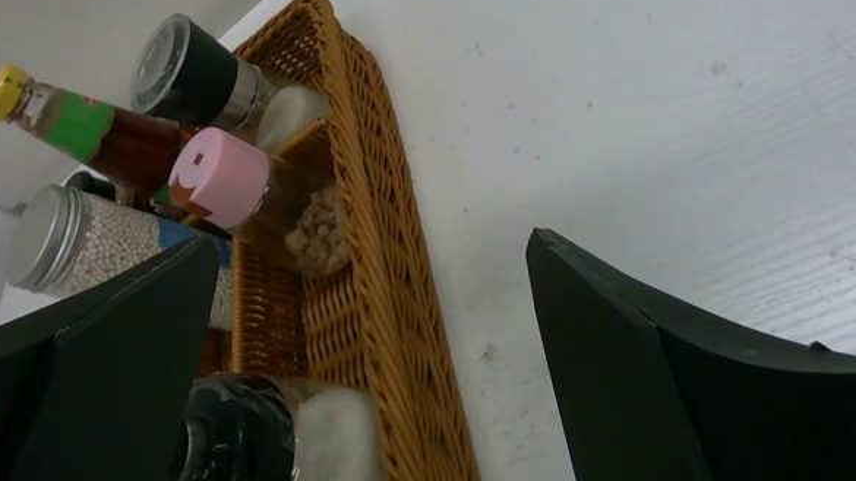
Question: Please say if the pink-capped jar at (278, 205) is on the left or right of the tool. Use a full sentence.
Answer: The lateral correction needed for the pink-capped jar at (278, 205) is to the left.

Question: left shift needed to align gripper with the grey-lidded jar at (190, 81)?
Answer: yes

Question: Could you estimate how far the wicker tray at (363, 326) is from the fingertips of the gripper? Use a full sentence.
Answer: Right now, the wicker tray is 12.1 cm from the gripper tips.

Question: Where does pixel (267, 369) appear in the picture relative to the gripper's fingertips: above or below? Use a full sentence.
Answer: Pixel (267, 369) appears below the gripper's fingertips in the picture.

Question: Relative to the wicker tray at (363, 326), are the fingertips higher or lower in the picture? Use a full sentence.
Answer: The fingertips are higher in the picture.

